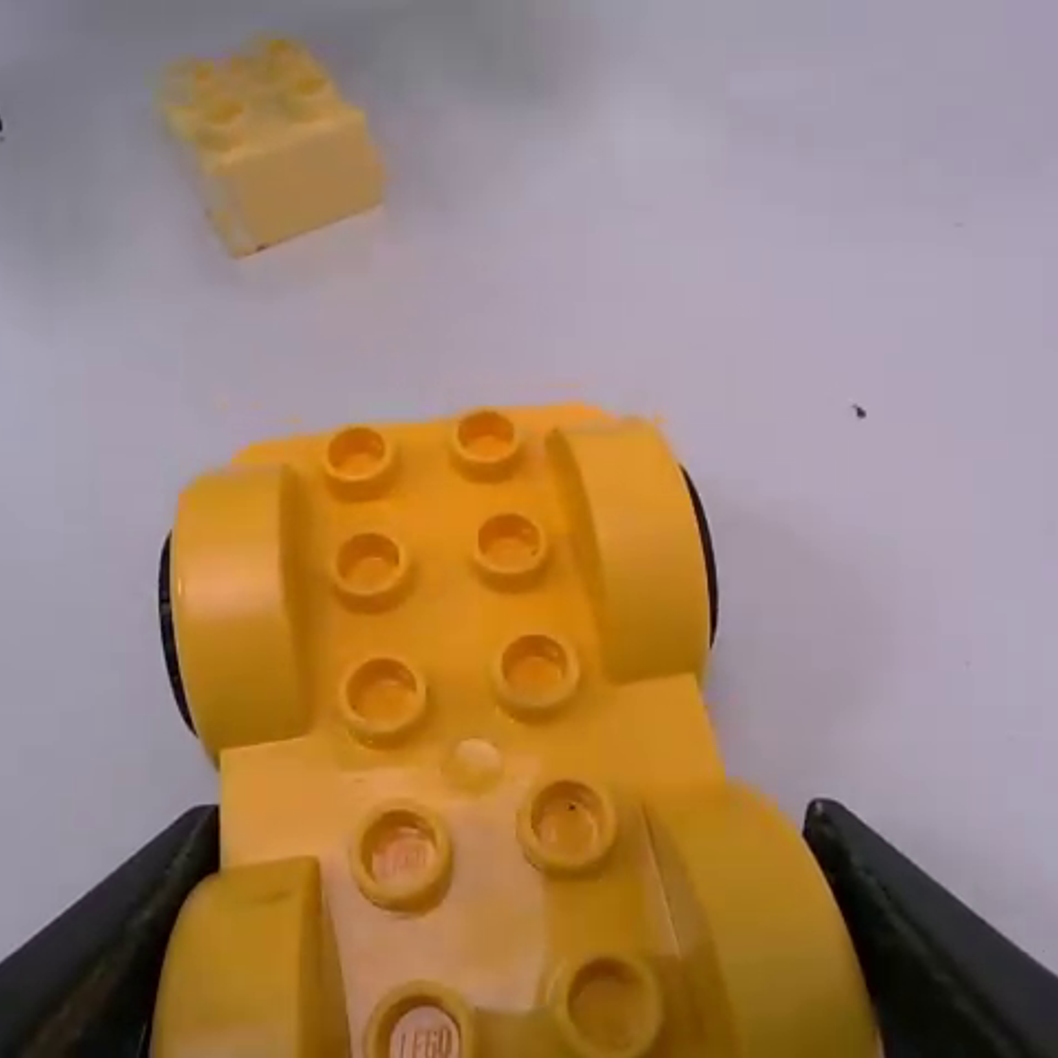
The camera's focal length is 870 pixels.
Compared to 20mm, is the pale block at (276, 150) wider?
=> yes
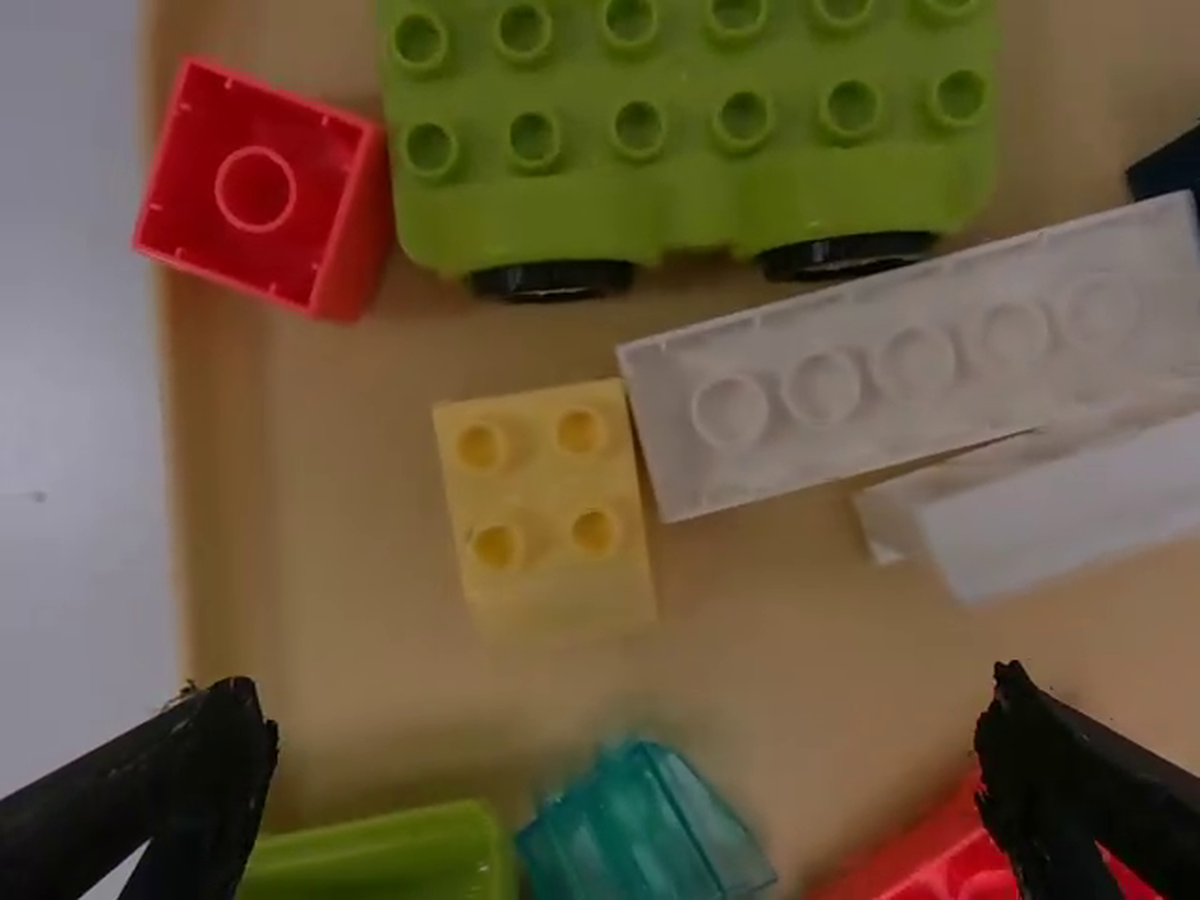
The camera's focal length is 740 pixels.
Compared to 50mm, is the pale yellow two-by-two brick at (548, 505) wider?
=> no
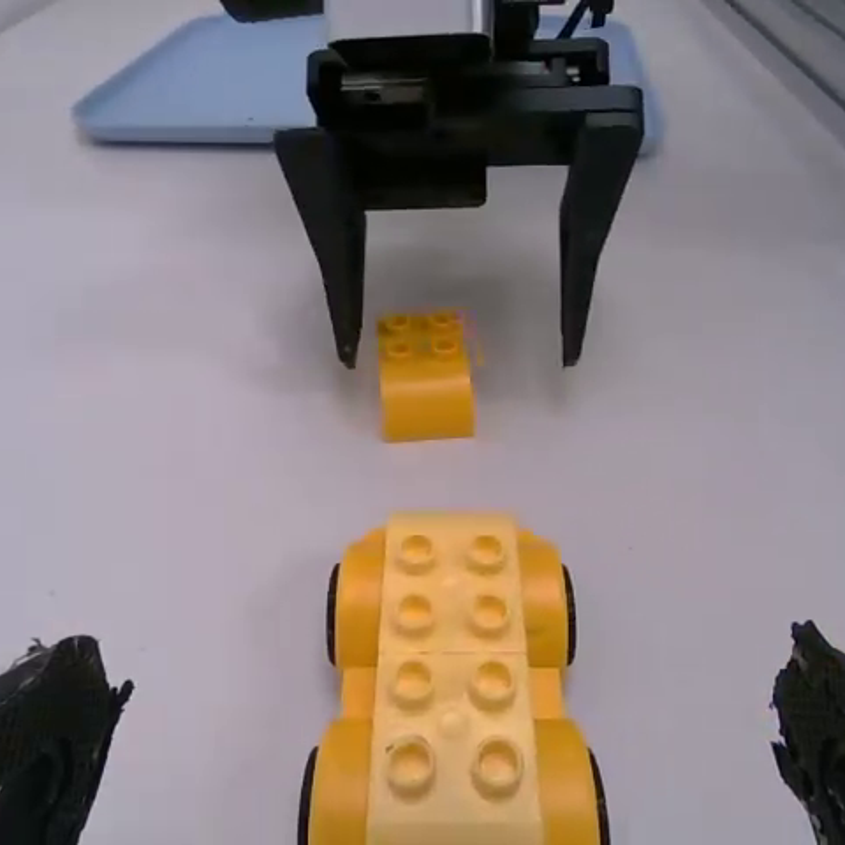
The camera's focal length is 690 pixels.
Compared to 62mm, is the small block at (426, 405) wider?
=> no
